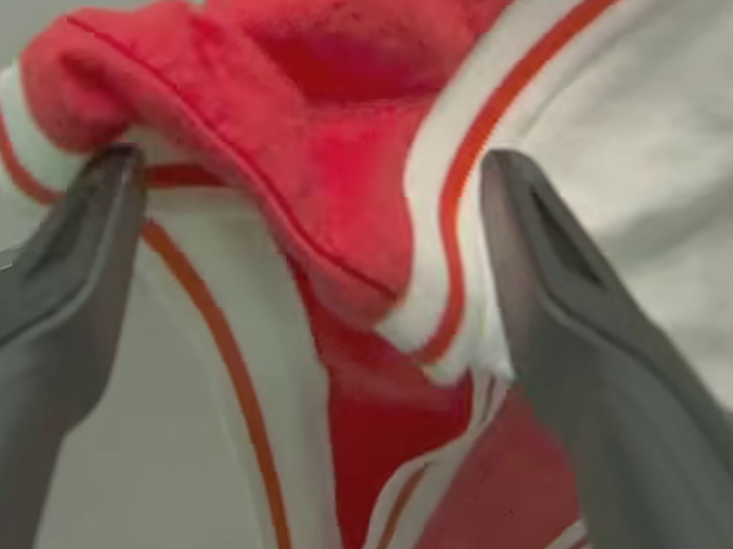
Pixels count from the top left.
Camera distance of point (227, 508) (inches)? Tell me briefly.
The range from the camera to point (227, 508) is 25.1 in.
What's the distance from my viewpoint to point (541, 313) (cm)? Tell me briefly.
From the lens, point (541, 313) is about 8.7 cm away.
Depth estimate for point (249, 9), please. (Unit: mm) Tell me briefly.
The z-distance from the camera to point (249, 9) is 105 mm.
